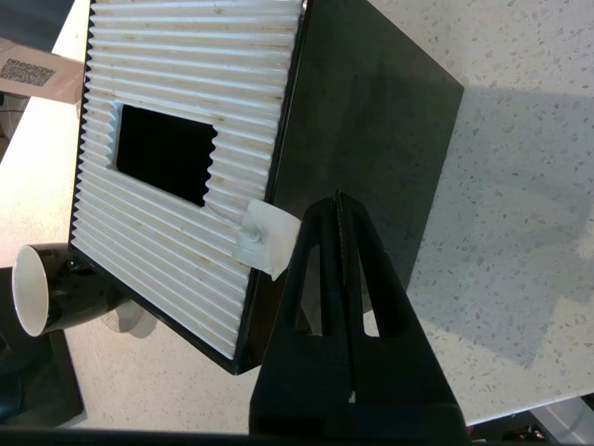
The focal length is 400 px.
Which is further off, the surface at (x=304, y=165) or the surface at (x=295, y=374)? Answer: The surface at (x=304, y=165).
I'd like to know which is nearer the camera: the surface at (x=150, y=394) or the surface at (x=221, y=267). Answer: The surface at (x=221, y=267).
Tell me how far it is between the surface at (x=304, y=165) and the surface at (x=226, y=417). Answer: 320 mm.
